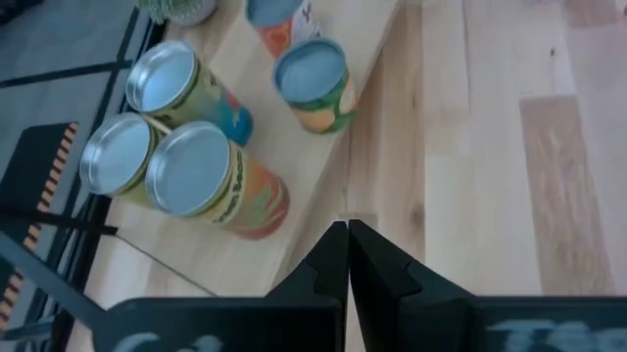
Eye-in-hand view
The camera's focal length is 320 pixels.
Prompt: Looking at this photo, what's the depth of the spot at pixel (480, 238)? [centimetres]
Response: 27.3 centimetres

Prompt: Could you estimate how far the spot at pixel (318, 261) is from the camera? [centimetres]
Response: 7.4 centimetres

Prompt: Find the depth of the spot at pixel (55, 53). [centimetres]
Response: 211.8 centimetres

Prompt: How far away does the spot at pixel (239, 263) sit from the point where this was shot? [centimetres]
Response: 28.5 centimetres

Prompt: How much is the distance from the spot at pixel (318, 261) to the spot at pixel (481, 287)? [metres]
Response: 0.242 metres

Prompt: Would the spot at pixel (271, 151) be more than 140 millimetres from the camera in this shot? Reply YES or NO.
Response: YES

